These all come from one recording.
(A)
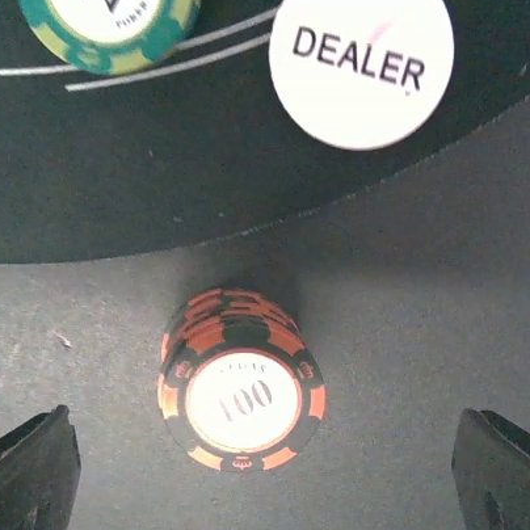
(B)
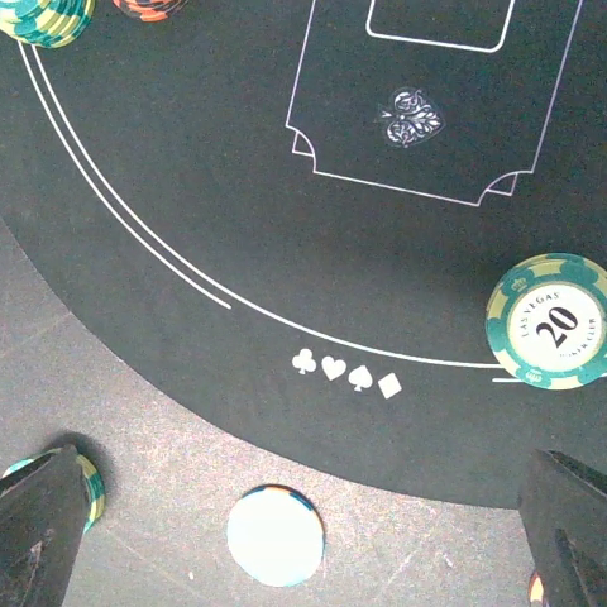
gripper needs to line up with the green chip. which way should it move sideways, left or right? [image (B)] right
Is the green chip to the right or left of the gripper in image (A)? left
